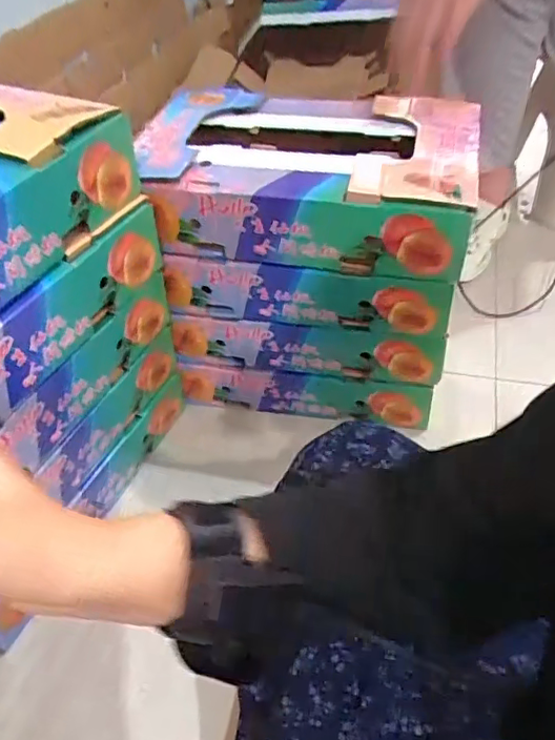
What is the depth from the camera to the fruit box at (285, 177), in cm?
70.6
